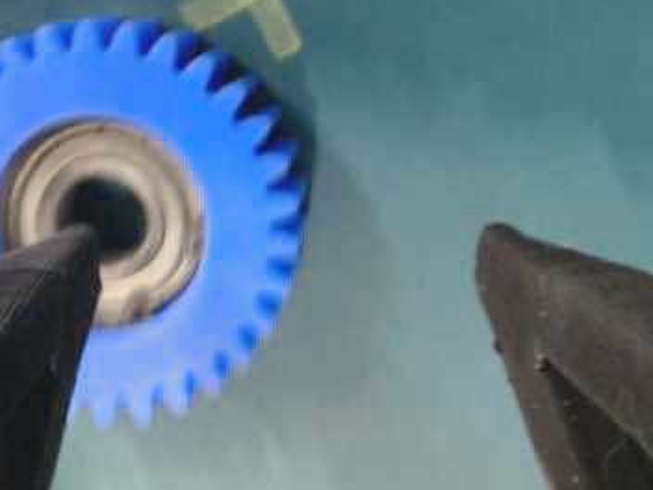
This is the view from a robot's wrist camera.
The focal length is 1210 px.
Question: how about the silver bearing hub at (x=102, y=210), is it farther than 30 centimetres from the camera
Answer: No

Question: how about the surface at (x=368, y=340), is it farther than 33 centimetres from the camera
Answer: No

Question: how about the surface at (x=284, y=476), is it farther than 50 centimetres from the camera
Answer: No

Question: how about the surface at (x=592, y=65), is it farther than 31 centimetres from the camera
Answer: No

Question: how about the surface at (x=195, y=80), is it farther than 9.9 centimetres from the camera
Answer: Yes

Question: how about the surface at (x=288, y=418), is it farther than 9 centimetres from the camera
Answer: Yes

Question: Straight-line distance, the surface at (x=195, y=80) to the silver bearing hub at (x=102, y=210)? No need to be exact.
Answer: 3 centimetres

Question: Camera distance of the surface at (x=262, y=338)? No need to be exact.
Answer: 20 centimetres

